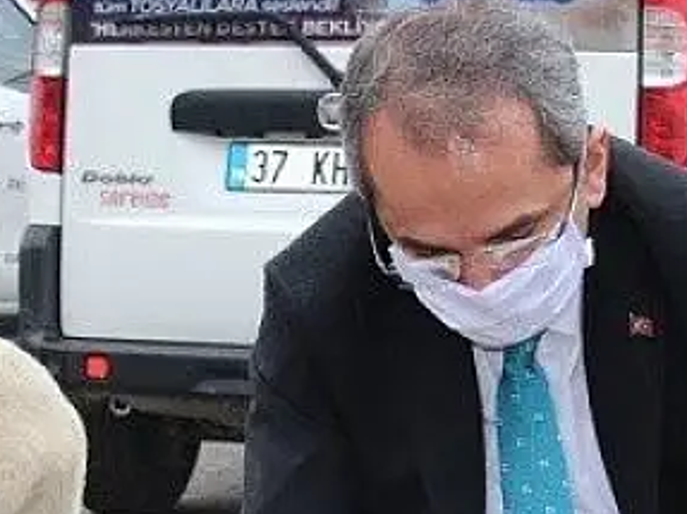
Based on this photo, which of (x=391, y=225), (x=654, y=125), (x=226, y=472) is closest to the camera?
(x=391, y=225)

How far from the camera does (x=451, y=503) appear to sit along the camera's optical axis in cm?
274

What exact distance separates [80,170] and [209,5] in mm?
640

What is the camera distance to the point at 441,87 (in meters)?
2.28

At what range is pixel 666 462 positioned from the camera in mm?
2772

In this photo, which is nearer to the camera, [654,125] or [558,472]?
[558,472]

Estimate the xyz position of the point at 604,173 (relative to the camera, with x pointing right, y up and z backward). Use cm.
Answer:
(34, 11, -263)

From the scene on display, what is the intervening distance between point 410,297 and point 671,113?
9.40ft

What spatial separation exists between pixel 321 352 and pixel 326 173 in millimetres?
3070

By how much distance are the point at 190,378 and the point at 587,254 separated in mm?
3401

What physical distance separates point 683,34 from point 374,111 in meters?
3.23

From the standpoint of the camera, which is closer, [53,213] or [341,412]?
[341,412]

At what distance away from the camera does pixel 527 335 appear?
8.55 feet

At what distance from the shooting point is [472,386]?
270 cm

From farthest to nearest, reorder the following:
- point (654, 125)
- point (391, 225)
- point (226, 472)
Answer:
point (226, 472) → point (654, 125) → point (391, 225)

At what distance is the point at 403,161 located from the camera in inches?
90.6

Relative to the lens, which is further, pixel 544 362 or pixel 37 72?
pixel 37 72

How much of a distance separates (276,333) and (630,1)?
289 cm

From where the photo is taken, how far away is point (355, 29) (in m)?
5.75

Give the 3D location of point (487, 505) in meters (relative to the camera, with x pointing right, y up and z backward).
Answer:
(0.20, -0.34, -2.76)

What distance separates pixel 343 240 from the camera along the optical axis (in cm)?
272

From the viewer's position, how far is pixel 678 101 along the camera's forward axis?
17.7 ft

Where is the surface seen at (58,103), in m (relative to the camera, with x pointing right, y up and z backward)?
(-0.85, 0.46, -6.09)
